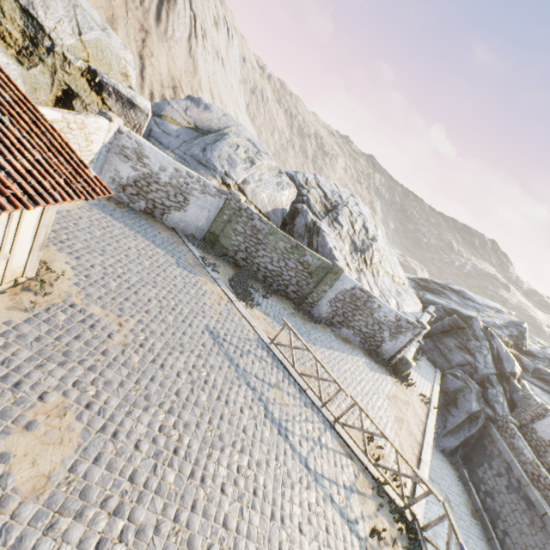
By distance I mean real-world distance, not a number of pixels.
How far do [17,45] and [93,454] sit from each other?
1361 cm

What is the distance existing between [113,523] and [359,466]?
6.95 meters

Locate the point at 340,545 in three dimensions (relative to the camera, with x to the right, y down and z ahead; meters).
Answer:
(1.50, 6.17, 6.28)

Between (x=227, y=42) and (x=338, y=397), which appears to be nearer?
(x=338, y=397)

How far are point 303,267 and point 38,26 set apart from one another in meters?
13.9

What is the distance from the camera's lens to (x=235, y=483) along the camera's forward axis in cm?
601

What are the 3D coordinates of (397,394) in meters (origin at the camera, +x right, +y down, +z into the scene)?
(6.21, 6.08, 13.95)

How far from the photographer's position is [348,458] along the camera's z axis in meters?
8.54

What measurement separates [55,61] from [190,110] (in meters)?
7.40

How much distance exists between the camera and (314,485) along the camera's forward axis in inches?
279

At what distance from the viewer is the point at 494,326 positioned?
25188 millimetres

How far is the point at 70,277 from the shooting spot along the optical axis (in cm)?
778

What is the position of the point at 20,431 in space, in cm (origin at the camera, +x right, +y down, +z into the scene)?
(-429, 264, 463)

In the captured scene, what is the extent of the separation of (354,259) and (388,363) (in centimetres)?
785

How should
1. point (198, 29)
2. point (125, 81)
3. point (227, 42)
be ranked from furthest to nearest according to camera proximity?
point (227, 42)
point (198, 29)
point (125, 81)

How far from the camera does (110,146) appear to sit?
38.7 feet

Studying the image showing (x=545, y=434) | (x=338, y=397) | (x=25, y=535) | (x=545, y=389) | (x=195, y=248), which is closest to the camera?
(x=25, y=535)

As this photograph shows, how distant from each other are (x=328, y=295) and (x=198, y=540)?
1147 centimetres

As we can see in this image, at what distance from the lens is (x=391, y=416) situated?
12.0 m

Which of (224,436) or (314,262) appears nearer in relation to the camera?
(224,436)

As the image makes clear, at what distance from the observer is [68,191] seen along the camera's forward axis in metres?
5.21

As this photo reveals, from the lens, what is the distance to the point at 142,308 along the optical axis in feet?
27.6
